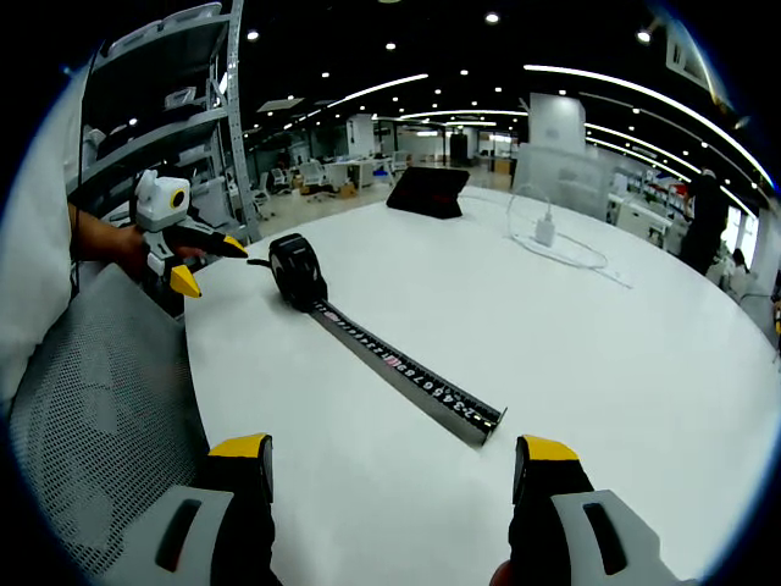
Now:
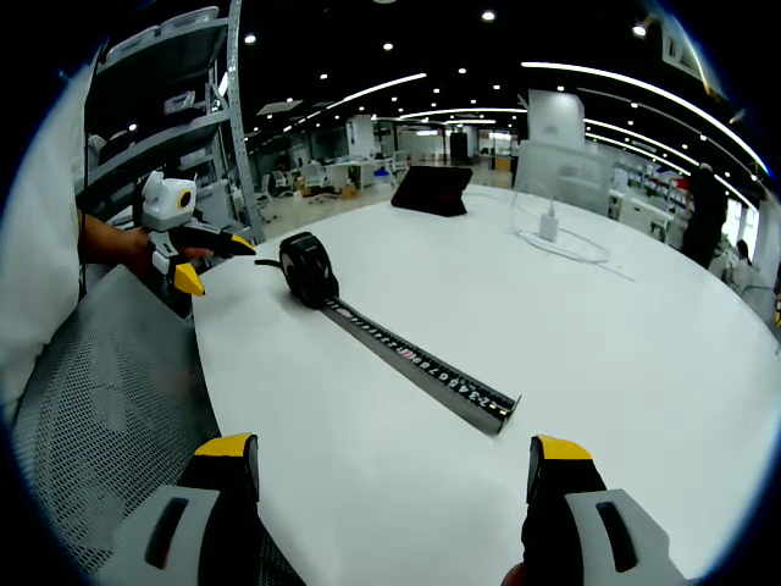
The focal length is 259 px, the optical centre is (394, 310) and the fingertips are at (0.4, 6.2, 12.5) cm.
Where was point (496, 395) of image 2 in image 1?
[482, 406]
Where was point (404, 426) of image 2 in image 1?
[387, 434]
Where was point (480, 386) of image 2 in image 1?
[465, 396]
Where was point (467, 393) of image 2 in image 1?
[452, 403]
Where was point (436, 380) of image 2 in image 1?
[420, 389]
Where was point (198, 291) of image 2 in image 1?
[193, 292]
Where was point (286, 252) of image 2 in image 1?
[275, 253]
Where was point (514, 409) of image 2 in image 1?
[499, 421]
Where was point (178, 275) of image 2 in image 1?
[174, 277]
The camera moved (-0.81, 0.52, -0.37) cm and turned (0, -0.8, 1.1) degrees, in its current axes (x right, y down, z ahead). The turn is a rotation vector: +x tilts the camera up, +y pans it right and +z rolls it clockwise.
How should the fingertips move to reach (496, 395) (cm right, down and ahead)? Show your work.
Same point in image 1: (482, 406)
Lens distortion: small
With the camera's turn undone = (482, 406) rotated by (0, 0.8, -1.1) degrees = (488, 405)
Disparity in y = 405 - 395 = 10 px
Pixels from centre = 405 - 310 = 95 px
Depth = (focal length * move down - pixels from centre * move ahead) / disparity = (259 * 0.52 - 95 * (-0.37)) / 10 = (134.68 - (-35.15)) / 10 = 169.83 / 10 = 17.0 cm
Right of the camera: about 7.4 cm
Down from the camera: about 6.1 cm
Offset = (right, down, depth) - fingertips = (7.4, 6.1, 17.0) - (0.4, 6.2, 12.5) = (7.0, -0.1, 4.5) cm
Is that point where the fingertips would close? no
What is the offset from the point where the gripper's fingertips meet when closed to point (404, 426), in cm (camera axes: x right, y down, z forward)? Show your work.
Same point in image 1: (387, 434)
Lens distortion: too large to triangulate
Estimated depth: about 16.8 cm
Right of the camera: about 0.7 cm
Down from the camera: about 8.1 cm
Offset = (right, down, depth) - fingertips = (0.7, 8.1, 16.8) - (0.4, 6.2, 12.5) = (0.3, 1.9, 4.3) cm
Is that point where the fingertips would close? no
